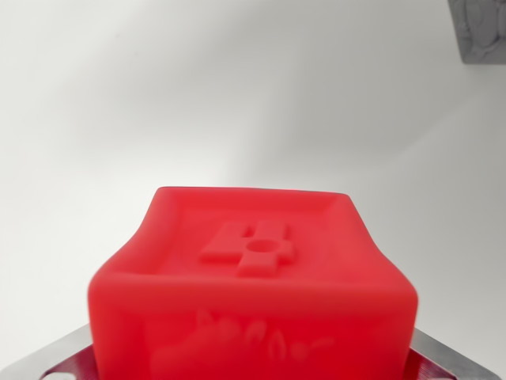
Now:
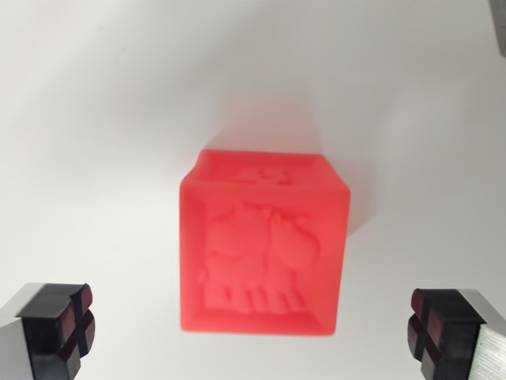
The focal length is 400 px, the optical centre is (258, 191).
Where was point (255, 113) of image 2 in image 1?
[249, 111]
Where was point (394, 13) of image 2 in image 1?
[369, 26]
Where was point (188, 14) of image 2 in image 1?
[192, 25]
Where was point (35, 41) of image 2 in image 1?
[59, 47]
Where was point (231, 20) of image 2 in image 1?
[229, 30]
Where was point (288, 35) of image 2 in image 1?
[278, 44]
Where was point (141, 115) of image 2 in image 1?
[150, 113]
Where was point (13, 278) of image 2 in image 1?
[33, 256]
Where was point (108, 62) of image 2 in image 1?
[122, 66]
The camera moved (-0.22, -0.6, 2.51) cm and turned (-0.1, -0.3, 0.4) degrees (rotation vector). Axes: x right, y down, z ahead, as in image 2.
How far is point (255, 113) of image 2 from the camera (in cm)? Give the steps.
In image 1: (249, 111)
Lens distortion: small
Without the rotation = (249, 111) rotated by (0.1, 0.3, -0.4) degrees = (251, 110)
Shift in x = 251 - 255 = -4 px, too small to triangulate
Estimated depth ~ 17.0 cm
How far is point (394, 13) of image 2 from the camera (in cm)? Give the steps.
In image 1: (369, 26)
Lens distortion: small
Without the rotation = (369, 26) rotated by (0.1, 0.3, -0.4) degrees = (370, 24)
Shift in x = 370 - 394 = -24 px
Pixels from centre = 370 - 258 = 112 px
Depth = (focal length * move right - pixels from centre * move ahead) / shift = (400 * (-0.22) - 112 * 2.51) / (-24) = (-88 - 281.12) / (-24) = -369.12 / (-24) = 15.4 cm
